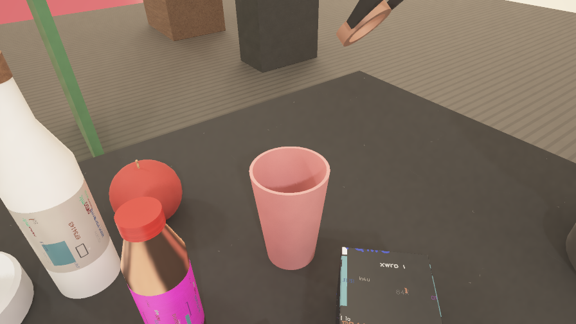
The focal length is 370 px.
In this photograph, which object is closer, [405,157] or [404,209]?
[404,209]

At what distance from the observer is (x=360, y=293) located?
0.28 m

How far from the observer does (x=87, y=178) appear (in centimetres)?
51.1

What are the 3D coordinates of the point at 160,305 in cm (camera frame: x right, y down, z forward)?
(-9.3, 10.4, 26.5)

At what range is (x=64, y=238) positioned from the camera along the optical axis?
31.3cm

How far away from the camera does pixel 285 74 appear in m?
2.46

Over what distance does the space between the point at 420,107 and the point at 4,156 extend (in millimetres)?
606

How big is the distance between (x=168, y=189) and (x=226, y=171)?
12.4 cm

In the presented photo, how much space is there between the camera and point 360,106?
0.67 m

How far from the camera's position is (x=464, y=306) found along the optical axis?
0.34 m

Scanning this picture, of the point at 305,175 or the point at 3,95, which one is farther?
the point at 305,175

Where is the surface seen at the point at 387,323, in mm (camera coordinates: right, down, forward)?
(70, 113, 256)

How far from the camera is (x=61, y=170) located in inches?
11.46

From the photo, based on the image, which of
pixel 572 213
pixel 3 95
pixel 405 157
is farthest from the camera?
pixel 405 157

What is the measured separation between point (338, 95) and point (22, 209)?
54.9 centimetres

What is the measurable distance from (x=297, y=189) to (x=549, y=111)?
2.15m

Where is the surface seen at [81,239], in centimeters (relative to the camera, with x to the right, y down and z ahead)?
(-18.3, 6.9, 32.4)

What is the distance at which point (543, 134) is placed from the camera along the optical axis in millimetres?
1795

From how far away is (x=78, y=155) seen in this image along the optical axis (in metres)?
1.72

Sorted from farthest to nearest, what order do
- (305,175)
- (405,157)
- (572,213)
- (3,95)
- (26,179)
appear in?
(405,157)
(572,213)
(305,175)
(26,179)
(3,95)

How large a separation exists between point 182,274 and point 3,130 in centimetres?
16.5

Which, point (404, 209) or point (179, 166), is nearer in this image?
point (404, 209)

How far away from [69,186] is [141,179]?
0.10m
